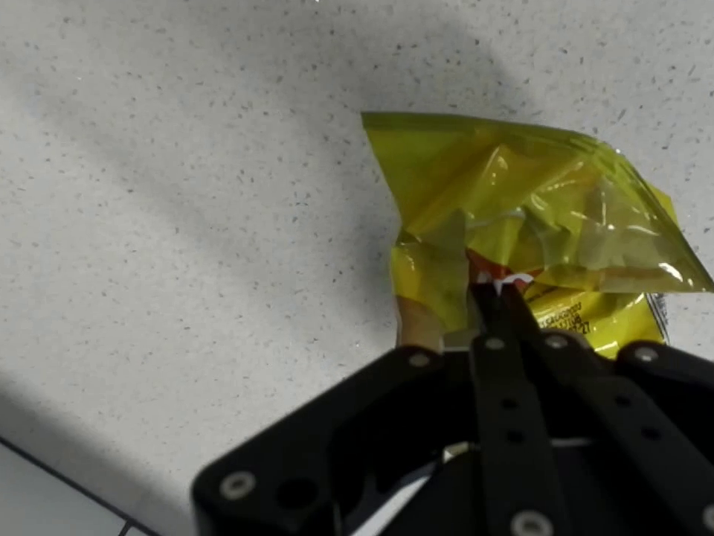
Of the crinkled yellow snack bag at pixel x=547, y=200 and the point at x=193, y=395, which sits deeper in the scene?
The point at x=193, y=395.

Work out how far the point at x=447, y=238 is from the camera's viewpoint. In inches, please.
6.6 inches.

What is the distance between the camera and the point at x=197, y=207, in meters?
0.283 meters.

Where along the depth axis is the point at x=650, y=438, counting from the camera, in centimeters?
8.7 centimeters.

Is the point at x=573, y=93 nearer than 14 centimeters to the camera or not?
Nope.

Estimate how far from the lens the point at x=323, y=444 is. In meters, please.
0.096 meters.

